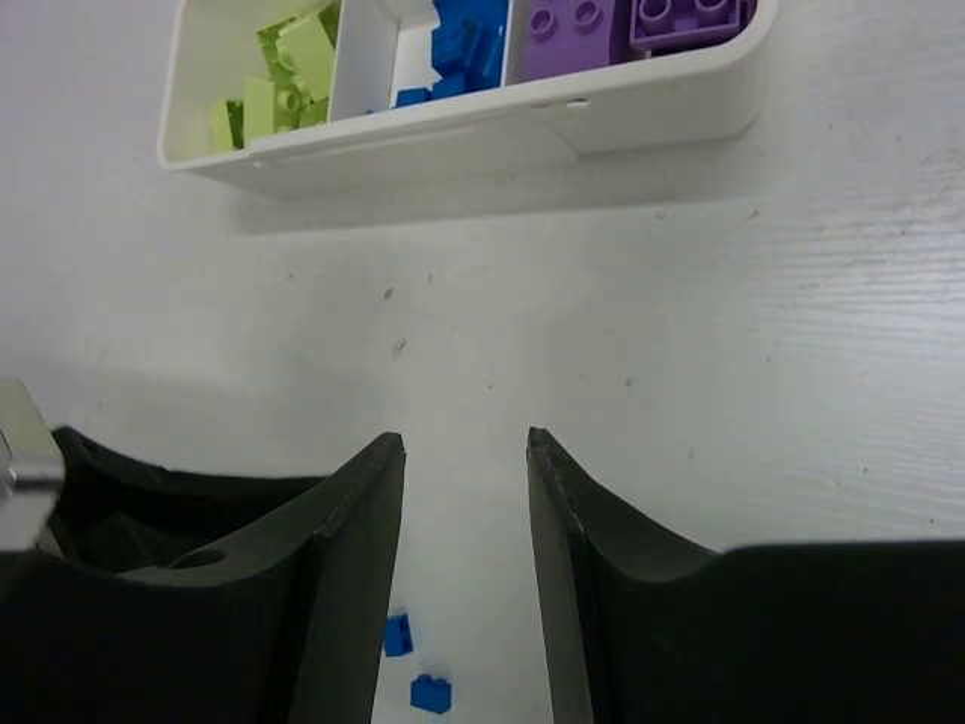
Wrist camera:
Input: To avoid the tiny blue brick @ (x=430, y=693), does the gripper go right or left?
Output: right
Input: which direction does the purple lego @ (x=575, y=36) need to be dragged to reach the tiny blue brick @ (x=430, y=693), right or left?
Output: left
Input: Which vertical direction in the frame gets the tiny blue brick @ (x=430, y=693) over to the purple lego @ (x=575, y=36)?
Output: up
